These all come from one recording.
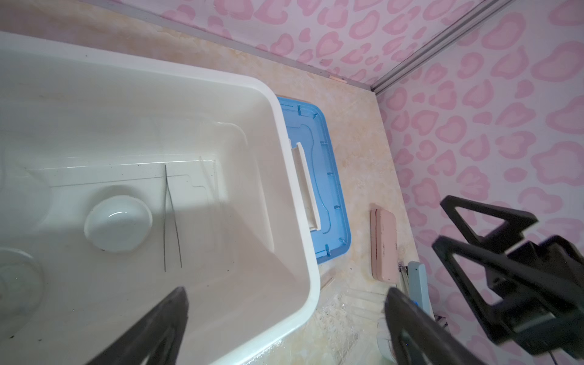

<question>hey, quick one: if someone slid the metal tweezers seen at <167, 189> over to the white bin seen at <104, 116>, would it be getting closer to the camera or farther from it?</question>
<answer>closer</answer>
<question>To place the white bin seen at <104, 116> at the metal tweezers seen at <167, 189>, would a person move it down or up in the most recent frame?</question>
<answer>down</answer>
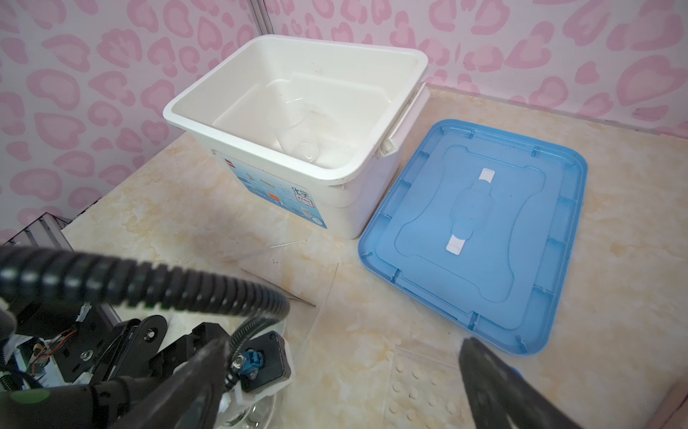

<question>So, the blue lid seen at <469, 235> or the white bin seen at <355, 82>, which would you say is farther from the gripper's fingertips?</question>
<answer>white bin</answer>
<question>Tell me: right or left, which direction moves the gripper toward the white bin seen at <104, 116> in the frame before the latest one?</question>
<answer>left</answer>
